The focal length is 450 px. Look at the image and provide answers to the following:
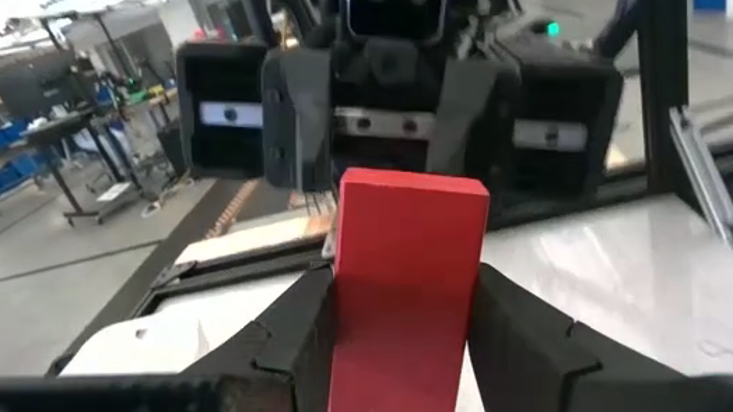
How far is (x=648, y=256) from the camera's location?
46.7 centimetres

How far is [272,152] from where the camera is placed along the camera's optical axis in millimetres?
192

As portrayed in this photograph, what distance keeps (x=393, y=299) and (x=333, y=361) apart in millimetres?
21

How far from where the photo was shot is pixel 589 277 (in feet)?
1.531

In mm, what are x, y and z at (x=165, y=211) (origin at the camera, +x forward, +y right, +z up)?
(3771, -1689, -46)

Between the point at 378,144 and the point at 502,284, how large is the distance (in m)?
0.121

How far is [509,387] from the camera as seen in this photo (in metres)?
0.078

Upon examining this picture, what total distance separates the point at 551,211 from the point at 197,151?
48.5 centimetres

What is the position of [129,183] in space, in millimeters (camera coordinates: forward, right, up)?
(4421, -2347, 222)

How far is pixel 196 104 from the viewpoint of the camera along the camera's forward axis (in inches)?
7.87

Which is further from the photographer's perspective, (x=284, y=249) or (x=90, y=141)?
(x=90, y=141)

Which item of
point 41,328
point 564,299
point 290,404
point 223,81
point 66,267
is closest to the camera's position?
point 290,404

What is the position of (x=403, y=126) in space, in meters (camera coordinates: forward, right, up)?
(0.198, 0.016, 0.035)

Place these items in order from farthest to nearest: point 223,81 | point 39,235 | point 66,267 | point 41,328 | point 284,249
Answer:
1. point 39,235
2. point 66,267
3. point 41,328
4. point 284,249
5. point 223,81

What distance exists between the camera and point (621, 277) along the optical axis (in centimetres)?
45.3

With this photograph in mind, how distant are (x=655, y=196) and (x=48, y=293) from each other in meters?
3.573

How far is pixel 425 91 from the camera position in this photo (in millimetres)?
200

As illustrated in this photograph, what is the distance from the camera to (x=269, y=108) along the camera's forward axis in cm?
18.7

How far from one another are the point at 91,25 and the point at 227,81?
18.580ft

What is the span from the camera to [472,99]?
6.63 inches

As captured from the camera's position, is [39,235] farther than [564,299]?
Yes

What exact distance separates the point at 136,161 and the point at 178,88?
4869 millimetres

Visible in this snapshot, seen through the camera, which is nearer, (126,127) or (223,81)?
(223,81)
